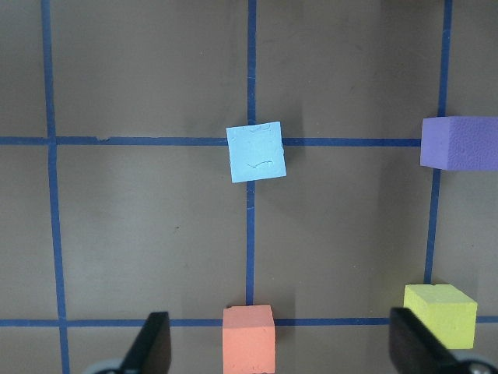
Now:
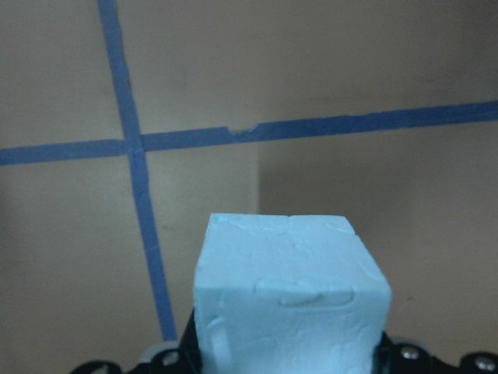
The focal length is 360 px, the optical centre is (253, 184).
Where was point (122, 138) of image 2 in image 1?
[46, 137]
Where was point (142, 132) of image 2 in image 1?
[56, 135]
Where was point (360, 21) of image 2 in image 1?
[155, 99]
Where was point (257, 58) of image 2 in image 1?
[111, 109]
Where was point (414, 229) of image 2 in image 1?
[180, 192]
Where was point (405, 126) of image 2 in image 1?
[174, 144]
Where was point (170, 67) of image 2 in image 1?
[72, 108]
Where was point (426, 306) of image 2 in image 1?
[187, 232]
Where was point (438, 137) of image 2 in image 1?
[188, 150]
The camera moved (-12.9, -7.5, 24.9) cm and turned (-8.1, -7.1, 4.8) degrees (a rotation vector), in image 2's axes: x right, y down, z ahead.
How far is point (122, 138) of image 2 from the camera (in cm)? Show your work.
In image 1: (46, 137)
Lens distortion: small
Without the rotation = (46, 137) rotated by (8.1, 7.1, -4.8) degrees = (92, 104)
Parallax in y = 104 - 138 = -34 px
Pixels from centre = 104 - 184 = -80 px
Depth = (focal length * move down - pixels from centre * move ahead) / parallax = (360 * (-7.5) - (-80) * 24.9) / (-34) = (-2700 - (-1992)) / (-34) = -708 / (-34) = 20.8 cm
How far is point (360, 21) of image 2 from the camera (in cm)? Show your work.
In image 1: (155, 99)
Lens distortion: small
Without the rotation = (155, 99) rotated by (8.1, 7.1, -4.8) degrees = (190, 53)
Parallax in x = 190 - 360 = -170 px
Pixels from centre = 190 - 253 = -63 px
Depth = (focal length * move right - pixels from centre * move ahead) / parallax = (360 * (-12.9) - (-63) * 24.9) / (-170) = (-4644 - (-1568.7)) / (-170) = -3075.3 / (-170) = 18.1 cm
